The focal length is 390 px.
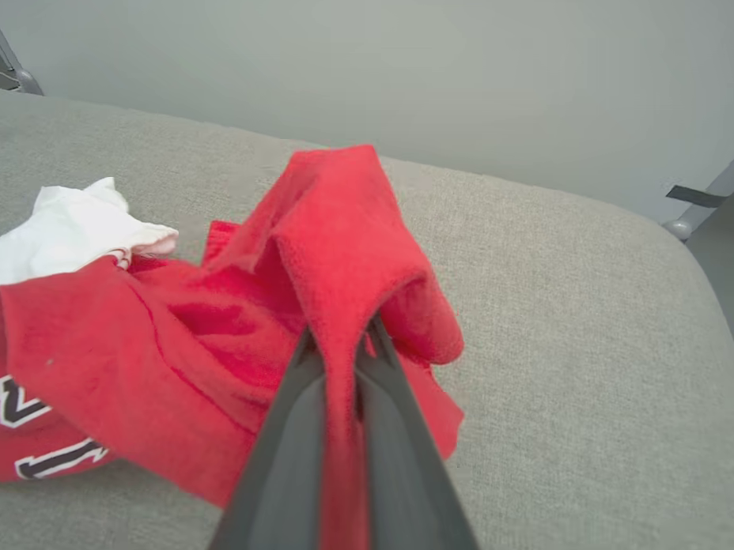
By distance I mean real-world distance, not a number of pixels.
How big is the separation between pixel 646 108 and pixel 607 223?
198mm

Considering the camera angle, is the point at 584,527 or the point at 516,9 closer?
the point at 584,527

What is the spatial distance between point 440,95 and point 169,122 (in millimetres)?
343

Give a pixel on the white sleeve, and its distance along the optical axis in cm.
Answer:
[54, 231], 22.2 cm

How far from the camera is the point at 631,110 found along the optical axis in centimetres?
47.5

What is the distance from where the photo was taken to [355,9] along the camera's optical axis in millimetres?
463

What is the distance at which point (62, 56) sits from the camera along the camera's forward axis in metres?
0.630

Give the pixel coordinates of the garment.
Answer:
(141,344)

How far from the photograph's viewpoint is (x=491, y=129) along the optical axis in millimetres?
538

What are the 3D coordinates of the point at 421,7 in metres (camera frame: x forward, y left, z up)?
(0.446, -0.063, 0.309)

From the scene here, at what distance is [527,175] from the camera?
0.578 metres

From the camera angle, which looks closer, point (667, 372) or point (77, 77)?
point (667, 372)

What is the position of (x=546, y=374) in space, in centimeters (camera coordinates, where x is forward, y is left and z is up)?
(26.3, -11.6, -6.4)

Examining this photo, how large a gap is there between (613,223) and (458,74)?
259 mm

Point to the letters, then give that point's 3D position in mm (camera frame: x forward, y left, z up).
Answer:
[20,414], at (146, 145, -59)

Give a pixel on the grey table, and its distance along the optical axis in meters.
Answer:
[575,304], 0.304 meters

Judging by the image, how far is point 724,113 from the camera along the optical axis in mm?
452

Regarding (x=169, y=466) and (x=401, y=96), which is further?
(x=401, y=96)

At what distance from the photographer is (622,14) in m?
0.406

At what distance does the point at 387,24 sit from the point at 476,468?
0.483 m

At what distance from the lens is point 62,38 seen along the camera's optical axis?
0.599 metres
